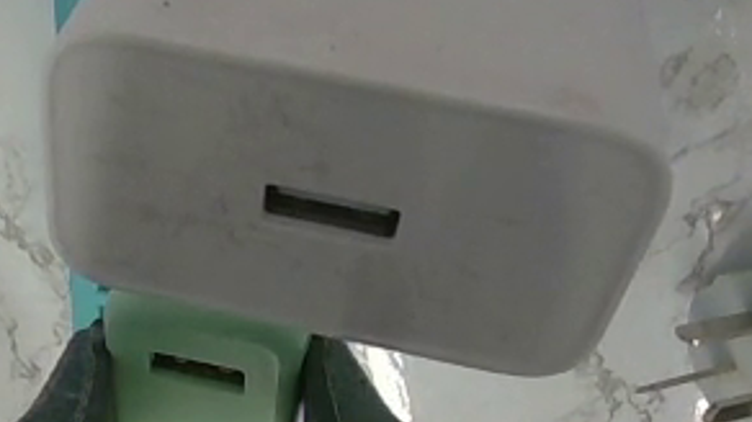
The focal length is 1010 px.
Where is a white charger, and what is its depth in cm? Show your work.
Pixel: (356, 86)
Edges: (76, 15), (661, 139)
Size in pixels = sqrt((661 - 76)^2 + (139 - 15)^2) = 598 px
Actual size: about 4.8 cm
Distance = focal length * actual size / size in pixels = 1010 * 4.8 / 598 = 8.1 cm
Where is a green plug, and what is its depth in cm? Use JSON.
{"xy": [209, 382], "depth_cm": 13.1}
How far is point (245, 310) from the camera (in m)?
0.10
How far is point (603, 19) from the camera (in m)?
0.09
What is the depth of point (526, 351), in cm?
9.2
